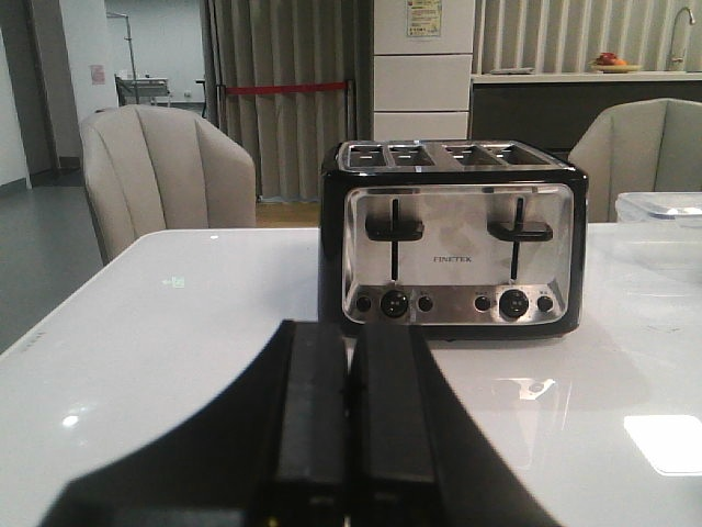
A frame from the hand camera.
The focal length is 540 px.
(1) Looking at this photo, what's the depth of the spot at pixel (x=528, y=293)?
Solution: Roughly 20.4 inches.
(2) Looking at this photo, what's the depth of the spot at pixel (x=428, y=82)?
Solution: Roughly 129.5 inches.
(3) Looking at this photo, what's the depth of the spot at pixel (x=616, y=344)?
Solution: Roughly 21.3 inches.
